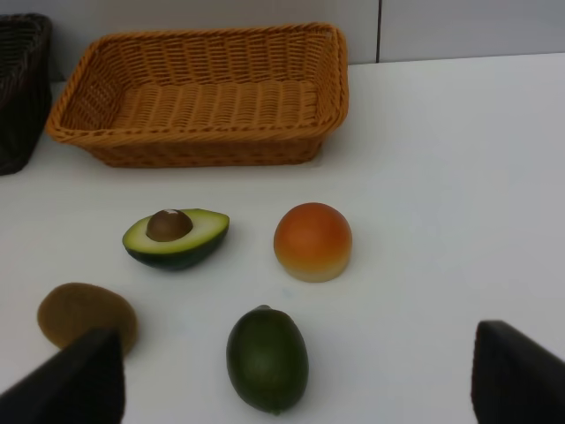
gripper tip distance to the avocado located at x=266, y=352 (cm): 24.1
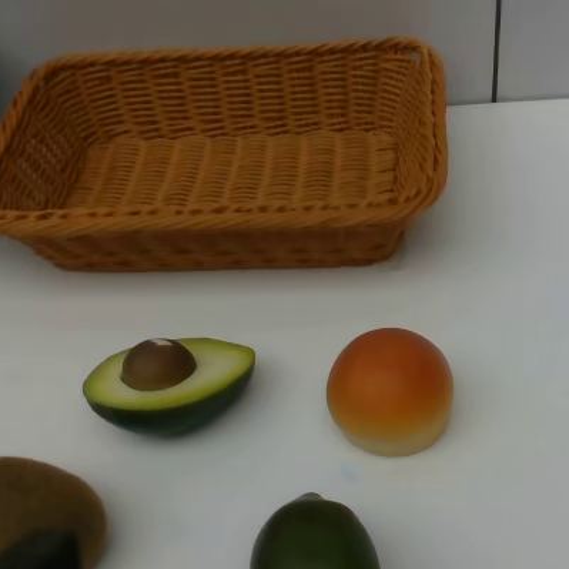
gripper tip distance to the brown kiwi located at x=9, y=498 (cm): 32.2
